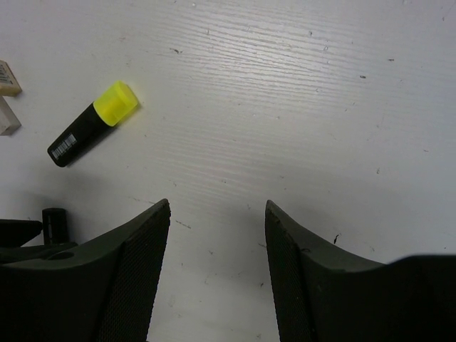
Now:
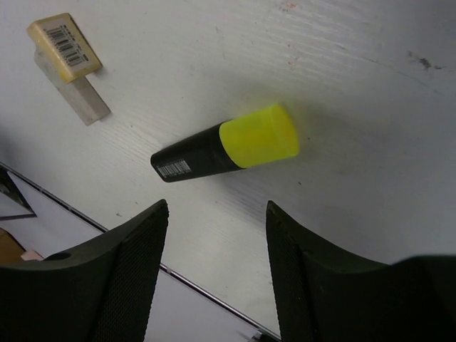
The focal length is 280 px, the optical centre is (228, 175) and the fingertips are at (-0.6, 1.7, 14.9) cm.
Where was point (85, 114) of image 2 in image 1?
[1, 123]
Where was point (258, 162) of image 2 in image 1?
[118, 118]
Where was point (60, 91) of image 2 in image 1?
out of view
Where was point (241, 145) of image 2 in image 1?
[107, 107]
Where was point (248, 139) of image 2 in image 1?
[110, 103]
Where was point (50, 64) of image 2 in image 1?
out of view
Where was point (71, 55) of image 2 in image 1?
[1, 77]
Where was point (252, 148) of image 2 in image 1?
[113, 108]
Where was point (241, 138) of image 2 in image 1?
[107, 103]
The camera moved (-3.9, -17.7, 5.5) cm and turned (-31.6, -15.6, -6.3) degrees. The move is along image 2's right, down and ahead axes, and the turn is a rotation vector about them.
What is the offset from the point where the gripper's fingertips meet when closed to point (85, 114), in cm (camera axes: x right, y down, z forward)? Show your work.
Match in image 1: (1, 123)
Lens distortion: small
With the camera's turn undone = (1, 123) rotated by (31.6, 15.6, 6.3) degrees = (77, -74)
Disparity in y = -74 - 114 = -188 px
Pixels from centre = -74 - 175 = -249 px
Depth = (focal length * move down - pixels from centre * move ahead) / disparity = (280 * (-17.7) - (-249) * 5.5) / (-188) = (-4956 - (-1369.5)) / (-188) = -3586.5 / (-188) = 19.1 cm
Right of the camera = (x - centre x) * depth / focal length = (85 - 228) * 19.1 / 280 = -9.8 cm
Down from the camera = (y - centre y) * depth / focal length = (114 - 175) * 19.1 / 280 = -4.2 cm
From the fingertips = (right, down, depth) - fingertips = (-9.8, -4.2, 19.1) - (-0.6, 1.7, 14.9) = (-9.2, -5.9, 4.2) cm
Between the fingers? no
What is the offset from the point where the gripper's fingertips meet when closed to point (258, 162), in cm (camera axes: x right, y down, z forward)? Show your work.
Match in image 1: (118, 118)
Lens distortion: small
With the camera's turn undone = (118, 118) rotated by (31.6, 15.6, 6.3) degrees = (198, -86)
Disparity in y = -86 - 162 = -248 px
Pixels from centre = -86 - 175 = -261 px
Depth = (focal length * move down - pixels from centre * move ahead) / disparity = (280 * (-17.7) - (-261) * 5.5) / (-248) = (-4956 - (-1435.5)) / (-248) = -3520.5 / (-248) = 14.2 cm
Right of the camera = (x - centre x) * depth / focal length = (258 - 228) * 14.2 / 280 = 1.5 cm
Down from the camera = (y - centre y) * depth / focal length = (162 - 175) * 14.2 / 280 = -0.7 cm
From the fingertips = (right, down, depth) - fingertips = (1.5, -0.7, 14.2) - (-0.6, 1.7, 14.9) = (2.1, -2.4, -0.7) cm
Between the fingers? no
